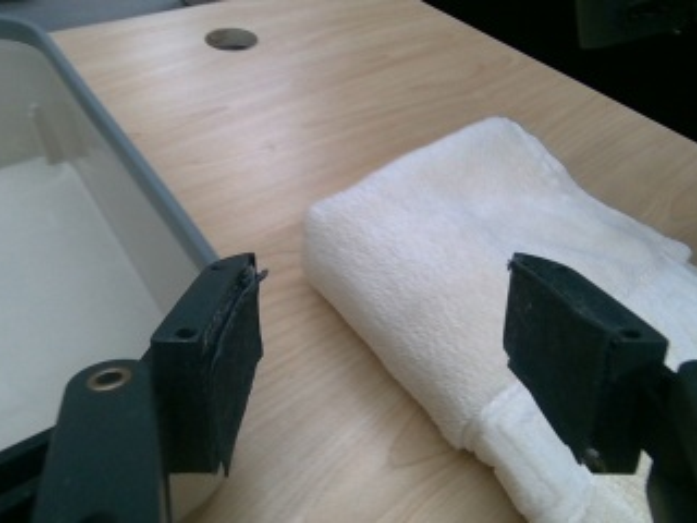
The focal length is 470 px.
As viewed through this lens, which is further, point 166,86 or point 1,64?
point 166,86

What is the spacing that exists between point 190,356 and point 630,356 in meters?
0.064

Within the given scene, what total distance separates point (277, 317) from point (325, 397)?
0.050 meters

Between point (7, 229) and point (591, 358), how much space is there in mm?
294

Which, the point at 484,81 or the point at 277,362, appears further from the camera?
the point at 484,81

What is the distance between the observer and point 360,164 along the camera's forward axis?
336 millimetres

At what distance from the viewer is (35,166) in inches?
11.44

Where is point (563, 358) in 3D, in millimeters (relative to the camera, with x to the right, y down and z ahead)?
(37, 17, 82)

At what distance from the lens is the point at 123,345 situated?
219 millimetres

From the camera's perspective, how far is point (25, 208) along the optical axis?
268 millimetres

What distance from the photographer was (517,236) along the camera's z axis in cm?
23.5

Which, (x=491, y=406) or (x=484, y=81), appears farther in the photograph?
(x=484, y=81)

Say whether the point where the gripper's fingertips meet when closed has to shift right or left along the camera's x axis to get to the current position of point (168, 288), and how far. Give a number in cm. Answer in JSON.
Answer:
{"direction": "left", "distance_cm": 8.4}

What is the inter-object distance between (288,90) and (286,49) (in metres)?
0.075

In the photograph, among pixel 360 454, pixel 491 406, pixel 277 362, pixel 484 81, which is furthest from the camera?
pixel 484 81

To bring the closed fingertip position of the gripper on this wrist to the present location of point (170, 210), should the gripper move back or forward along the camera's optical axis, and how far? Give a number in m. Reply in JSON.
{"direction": "forward", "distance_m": 0.049}

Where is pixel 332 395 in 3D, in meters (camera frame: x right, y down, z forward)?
(-0.008, 0.062, 0.218)

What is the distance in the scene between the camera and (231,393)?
0.081 metres

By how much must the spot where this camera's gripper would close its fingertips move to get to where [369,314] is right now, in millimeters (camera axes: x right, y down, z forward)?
(3, 16, 95)

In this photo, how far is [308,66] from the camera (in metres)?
0.424

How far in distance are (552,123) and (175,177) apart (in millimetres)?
308

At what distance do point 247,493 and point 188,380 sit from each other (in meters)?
0.141

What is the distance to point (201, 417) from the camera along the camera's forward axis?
2.76 inches

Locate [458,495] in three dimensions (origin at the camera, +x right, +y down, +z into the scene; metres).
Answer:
(0.045, 0.096, 0.195)

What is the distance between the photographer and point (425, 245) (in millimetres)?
210

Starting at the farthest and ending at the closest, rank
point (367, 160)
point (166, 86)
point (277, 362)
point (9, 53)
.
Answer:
point (166, 86) > point (367, 160) > point (9, 53) > point (277, 362)

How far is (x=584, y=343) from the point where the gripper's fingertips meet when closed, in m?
0.050
